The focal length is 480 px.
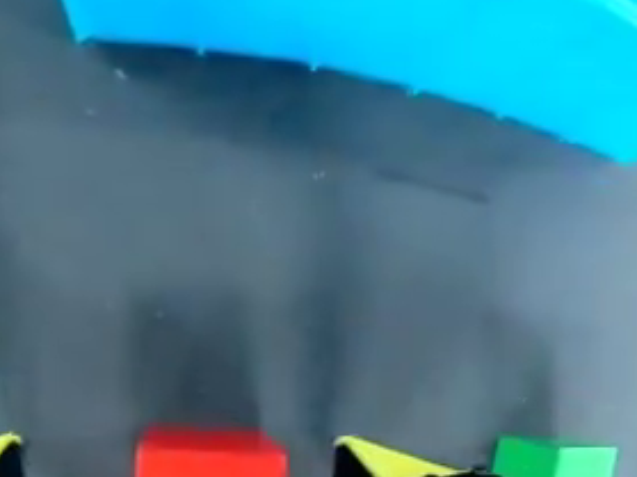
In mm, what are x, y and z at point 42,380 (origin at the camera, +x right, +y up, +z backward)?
(-66, -35, -101)

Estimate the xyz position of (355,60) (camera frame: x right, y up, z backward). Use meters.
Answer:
(0.013, 0.053, -0.140)

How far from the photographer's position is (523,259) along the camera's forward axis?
0.152 m

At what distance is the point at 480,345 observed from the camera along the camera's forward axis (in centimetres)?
14.0

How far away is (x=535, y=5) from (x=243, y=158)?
9.0cm

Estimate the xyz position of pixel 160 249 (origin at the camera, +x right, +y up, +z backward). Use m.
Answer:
(-0.040, -0.003, -0.117)

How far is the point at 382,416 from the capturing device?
4.95 inches

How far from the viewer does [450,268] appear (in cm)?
14.2

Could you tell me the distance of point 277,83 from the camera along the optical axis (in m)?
0.138

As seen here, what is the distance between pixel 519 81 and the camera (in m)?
0.138

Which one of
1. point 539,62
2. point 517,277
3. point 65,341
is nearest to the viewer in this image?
point 65,341

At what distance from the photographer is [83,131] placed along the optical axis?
4.62 inches

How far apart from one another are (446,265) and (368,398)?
45 mm

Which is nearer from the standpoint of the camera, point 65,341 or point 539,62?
point 65,341

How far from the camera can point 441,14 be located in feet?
0.372

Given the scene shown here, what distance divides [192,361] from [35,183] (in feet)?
0.207

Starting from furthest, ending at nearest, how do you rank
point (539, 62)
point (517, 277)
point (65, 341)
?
1. point (517, 277)
2. point (539, 62)
3. point (65, 341)

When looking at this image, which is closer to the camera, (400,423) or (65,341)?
(65,341)

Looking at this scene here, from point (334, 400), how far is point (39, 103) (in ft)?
0.379

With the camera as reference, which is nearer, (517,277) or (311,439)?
(311,439)

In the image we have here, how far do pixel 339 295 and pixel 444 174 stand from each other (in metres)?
0.053

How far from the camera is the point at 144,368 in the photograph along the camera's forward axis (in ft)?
0.359

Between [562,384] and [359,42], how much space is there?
0.421ft
